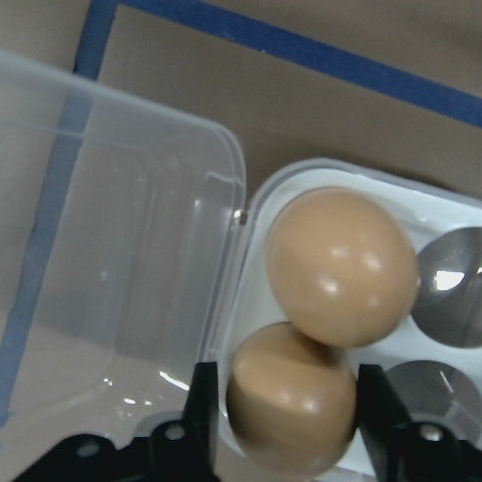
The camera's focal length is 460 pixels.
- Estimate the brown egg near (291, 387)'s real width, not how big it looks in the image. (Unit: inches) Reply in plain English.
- 1.5 in, roughly.
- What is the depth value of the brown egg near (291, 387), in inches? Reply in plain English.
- Close to 5.1 in.
